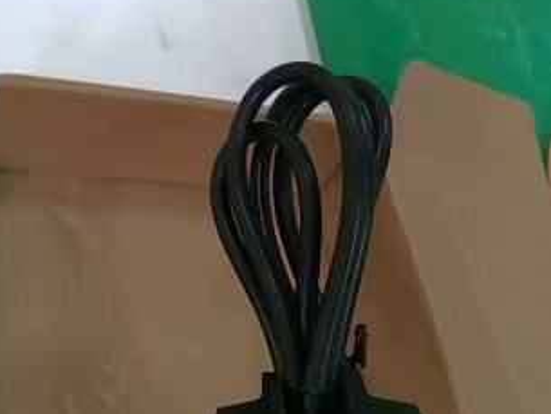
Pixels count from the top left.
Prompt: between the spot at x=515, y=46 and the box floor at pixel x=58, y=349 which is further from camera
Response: the spot at x=515, y=46

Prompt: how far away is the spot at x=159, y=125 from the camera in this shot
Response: 29.8 cm

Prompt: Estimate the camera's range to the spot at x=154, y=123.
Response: 29.6 cm

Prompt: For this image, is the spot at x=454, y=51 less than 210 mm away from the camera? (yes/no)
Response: no

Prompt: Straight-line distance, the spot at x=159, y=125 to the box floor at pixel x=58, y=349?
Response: 9.8 cm

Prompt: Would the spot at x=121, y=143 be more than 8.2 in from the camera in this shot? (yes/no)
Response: yes

